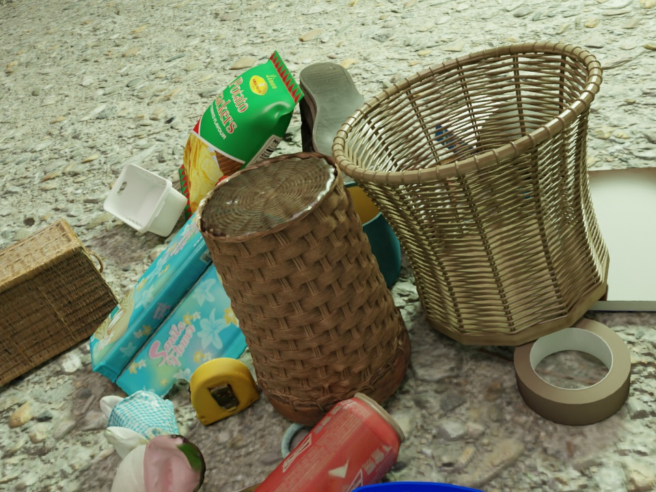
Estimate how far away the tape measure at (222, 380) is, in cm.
60.3
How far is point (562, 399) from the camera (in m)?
0.522
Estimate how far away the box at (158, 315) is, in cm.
67.5
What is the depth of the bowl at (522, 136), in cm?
72.4
